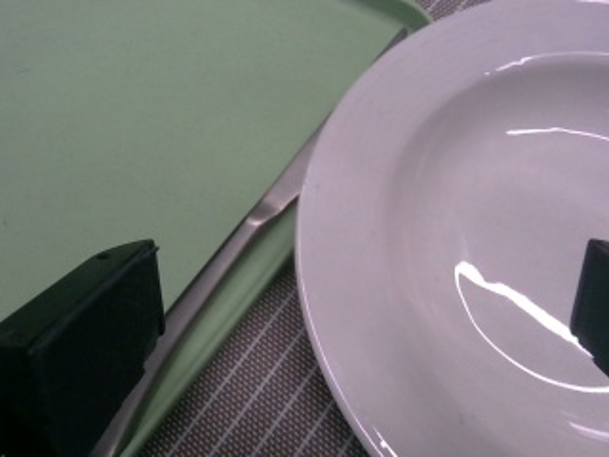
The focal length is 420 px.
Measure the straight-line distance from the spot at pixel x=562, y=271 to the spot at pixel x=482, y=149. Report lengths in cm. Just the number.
5.9
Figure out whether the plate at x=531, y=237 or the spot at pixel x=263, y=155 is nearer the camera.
plate at x=531, y=237
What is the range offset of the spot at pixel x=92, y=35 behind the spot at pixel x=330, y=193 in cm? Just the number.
8.7
